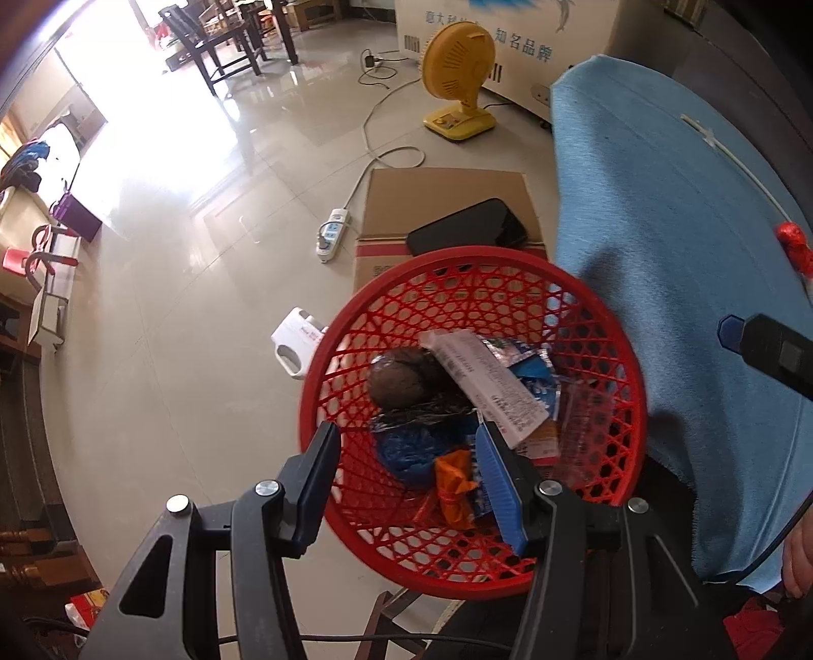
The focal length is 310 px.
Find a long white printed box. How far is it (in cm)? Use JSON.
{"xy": [483, 384], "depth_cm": 21.9}
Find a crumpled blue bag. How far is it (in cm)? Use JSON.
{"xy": [407, 450], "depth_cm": 23.2}
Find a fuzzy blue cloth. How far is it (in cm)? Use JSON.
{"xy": [661, 229], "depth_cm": 15.1}
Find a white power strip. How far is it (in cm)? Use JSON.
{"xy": [333, 234], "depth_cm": 79.6}
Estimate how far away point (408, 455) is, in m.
0.23
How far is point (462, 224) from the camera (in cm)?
34.1
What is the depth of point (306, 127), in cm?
102.5
